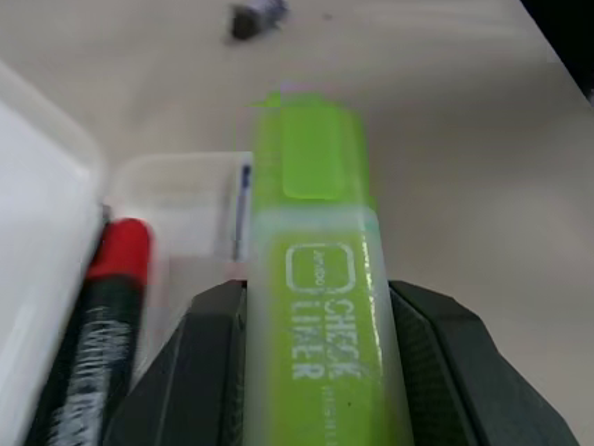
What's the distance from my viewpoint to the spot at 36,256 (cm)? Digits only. 15.6
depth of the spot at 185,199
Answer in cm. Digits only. 19.5
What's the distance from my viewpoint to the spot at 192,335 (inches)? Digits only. 2.9
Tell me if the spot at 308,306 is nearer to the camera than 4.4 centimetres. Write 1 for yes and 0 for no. 0
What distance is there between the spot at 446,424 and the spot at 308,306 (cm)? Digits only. 2.7
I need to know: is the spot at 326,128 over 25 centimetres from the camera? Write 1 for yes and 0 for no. 0
